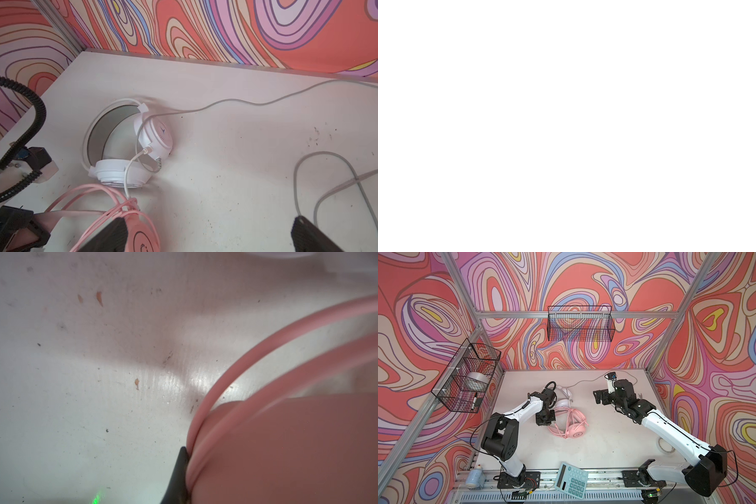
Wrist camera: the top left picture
Teleop check: in the wrist view, should I jog up or down to line up with the earcups seen at (x=143, y=251), and how far, in millimeters? No need to be exact. Answer: 149mm down
How far are the tips of the gripper jaws from the white headphones seen at (x=132, y=171), in millimeters? No need to be exact. Answer: 260mm
how much left or right till im lined up with the earcups seen at (x=143, y=251)
Measure in millimeters. No need to be exact. Answer: 83mm left
